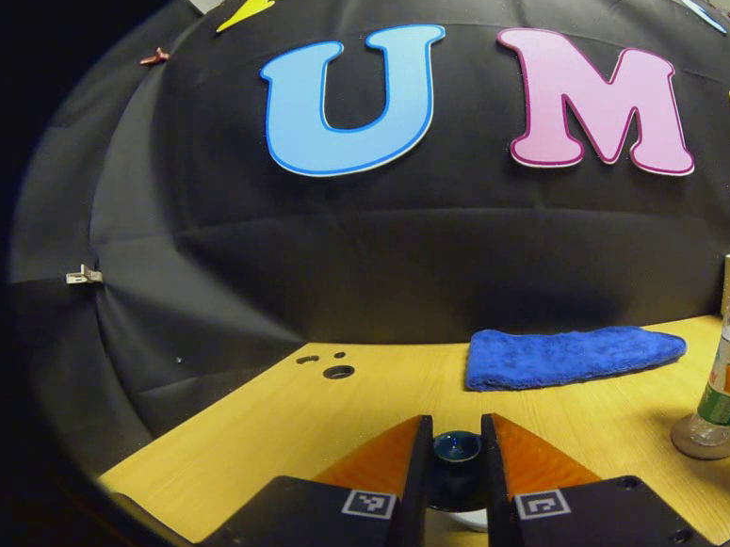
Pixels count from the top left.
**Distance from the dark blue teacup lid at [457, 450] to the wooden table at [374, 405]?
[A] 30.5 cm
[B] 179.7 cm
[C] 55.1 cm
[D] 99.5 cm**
[A]

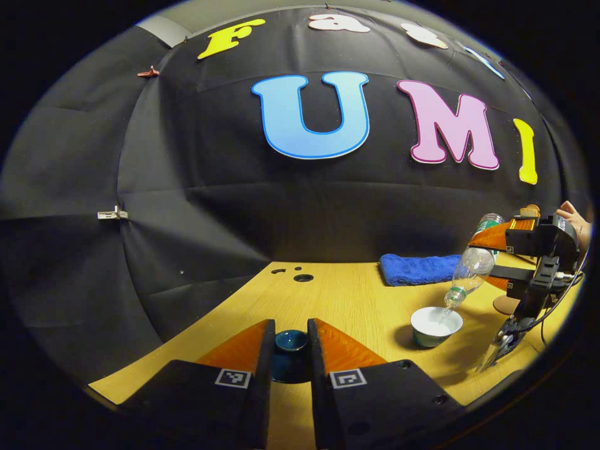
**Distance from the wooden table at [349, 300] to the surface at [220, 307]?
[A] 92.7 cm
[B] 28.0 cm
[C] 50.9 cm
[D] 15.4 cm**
[B]

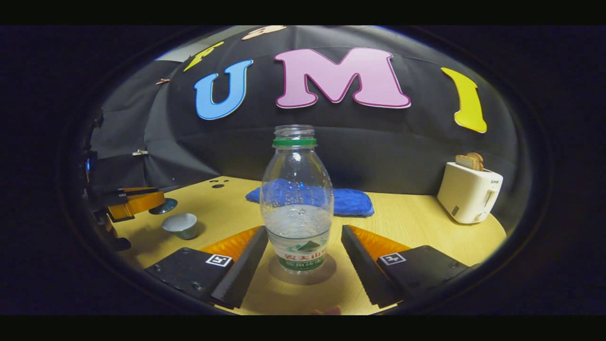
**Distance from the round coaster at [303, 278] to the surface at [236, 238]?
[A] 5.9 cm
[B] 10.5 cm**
[B]

